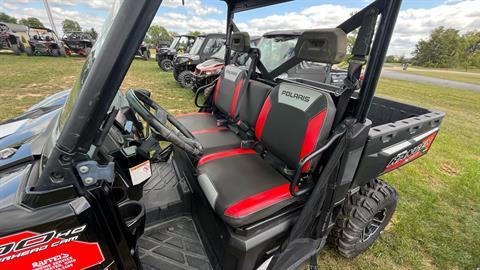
> What's the depth to the wheel at x=363, y=218 (m)? No need to be exact.
It's 1.7 metres away.
> So how far away from us is the seat backrest at x=294, y=122 in this picture (m)? No need to be exact.
The camera is 1.6 metres from the seat backrest at x=294, y=122.
> Give me the depth of the seat cushion at x=242, y=186. (in m) No need to be exact.
Roughly 1.5 metres from the viewpoint.
> how far between the wheel at x=363, y=218 and the seat backrest at x=294, y=122
(in m) No need to be exact.
My estimate is 0.8 metres.
